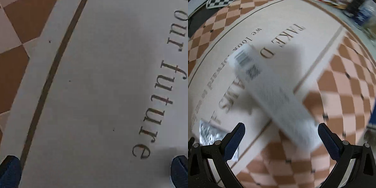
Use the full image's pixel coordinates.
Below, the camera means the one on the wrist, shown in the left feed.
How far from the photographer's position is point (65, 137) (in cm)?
10.9

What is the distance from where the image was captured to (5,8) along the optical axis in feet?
0.444

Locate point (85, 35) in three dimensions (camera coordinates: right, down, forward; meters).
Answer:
(-0.005, -0.037, 0.119)

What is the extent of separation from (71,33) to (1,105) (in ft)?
0.219

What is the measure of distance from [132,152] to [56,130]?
0.149ft

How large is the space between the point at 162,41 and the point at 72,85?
0.061 metres

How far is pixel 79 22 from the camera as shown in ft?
0.400

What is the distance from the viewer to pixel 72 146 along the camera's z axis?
0.351 ft

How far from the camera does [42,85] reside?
4.61 inches

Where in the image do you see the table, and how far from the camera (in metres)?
(93, 83), 0.112 metres

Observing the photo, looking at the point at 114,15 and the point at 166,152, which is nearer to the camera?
the point at 166,152

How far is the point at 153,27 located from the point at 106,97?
0.174 feet

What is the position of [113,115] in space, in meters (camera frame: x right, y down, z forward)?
(0.011, 0.012, 0.107)

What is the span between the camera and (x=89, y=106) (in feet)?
0.361

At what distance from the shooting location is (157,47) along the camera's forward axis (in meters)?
0.111

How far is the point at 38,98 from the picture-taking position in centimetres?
11.6
